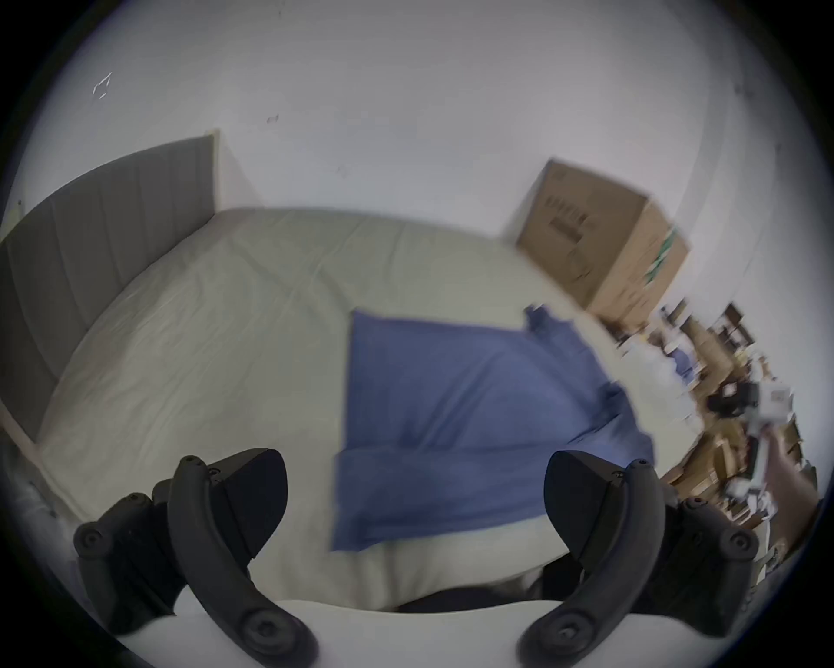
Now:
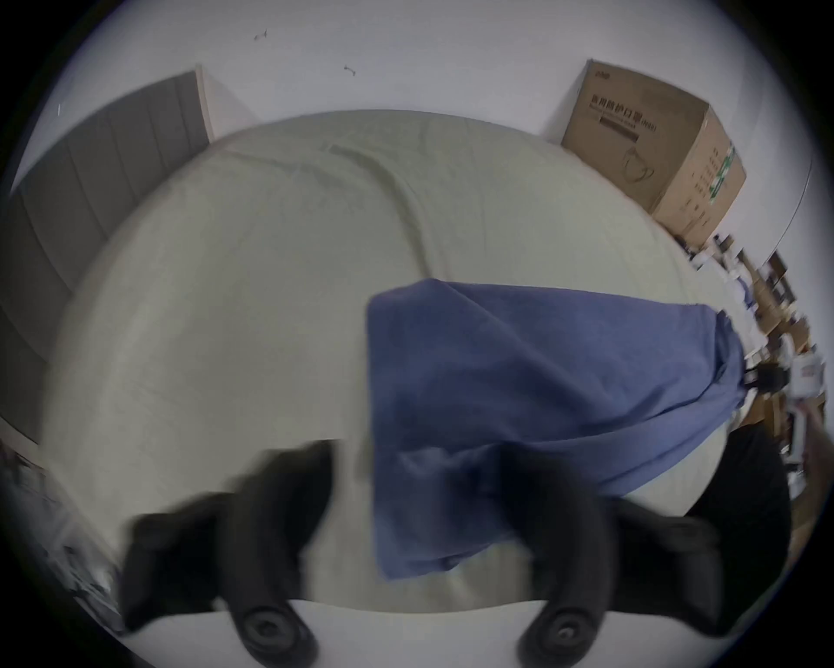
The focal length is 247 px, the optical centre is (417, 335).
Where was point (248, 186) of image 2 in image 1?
[253, 301]
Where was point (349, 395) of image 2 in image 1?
[321, 464]
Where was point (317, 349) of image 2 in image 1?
[305, 439]
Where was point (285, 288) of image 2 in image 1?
[286, 401]
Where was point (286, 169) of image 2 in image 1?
[281, 291]
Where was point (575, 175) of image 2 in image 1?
[509, 290]
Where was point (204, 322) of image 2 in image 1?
[235, 412]
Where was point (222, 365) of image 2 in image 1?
[250, 440]
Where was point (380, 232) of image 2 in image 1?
[342, 369]
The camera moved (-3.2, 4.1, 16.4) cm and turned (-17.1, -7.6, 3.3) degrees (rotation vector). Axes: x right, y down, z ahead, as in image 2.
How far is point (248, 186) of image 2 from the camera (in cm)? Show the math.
In image 1: (253, 301)
Lens distortion: too large to triangulate
Depth by eye ≈ 26.4 cm
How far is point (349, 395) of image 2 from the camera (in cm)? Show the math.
In image 1: (321, 464)
Lens distortion: too large to triangulate
Depth by eye ≈ 14.0 cm
